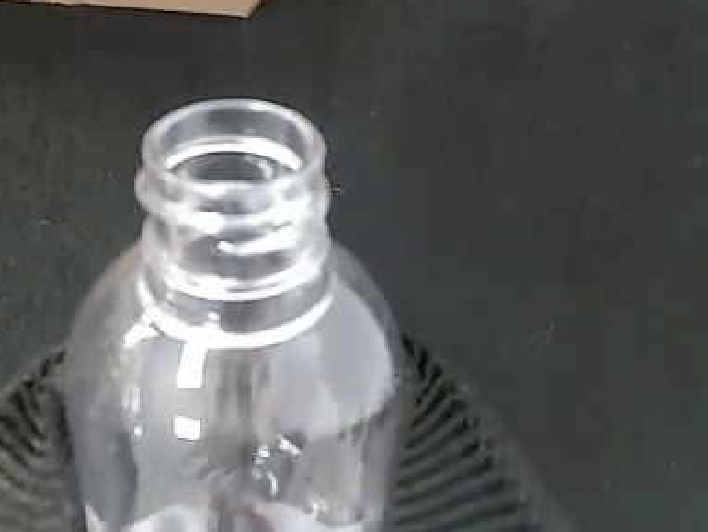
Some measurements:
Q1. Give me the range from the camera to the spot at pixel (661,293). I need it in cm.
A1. 29.1

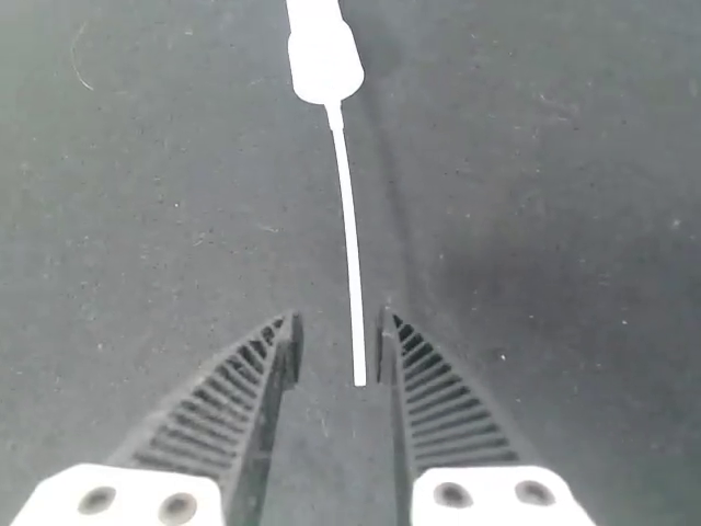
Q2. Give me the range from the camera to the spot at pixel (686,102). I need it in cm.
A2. 13.7

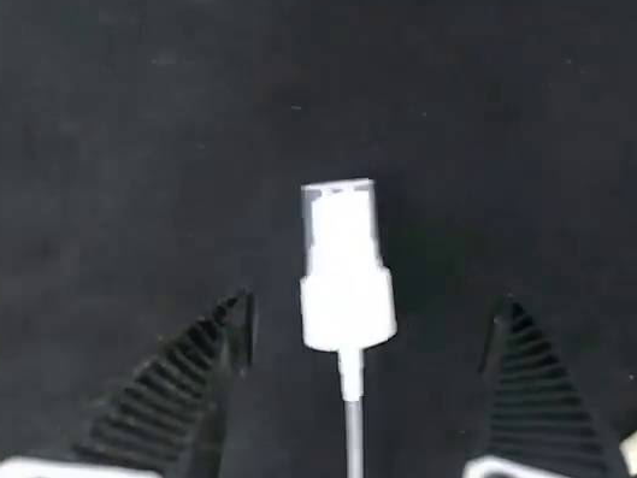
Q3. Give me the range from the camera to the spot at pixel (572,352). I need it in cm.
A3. 16.1

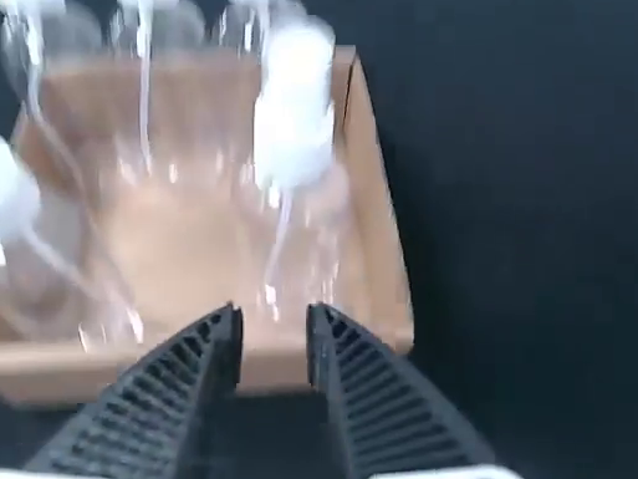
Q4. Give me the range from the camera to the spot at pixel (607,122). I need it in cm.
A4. 30.9

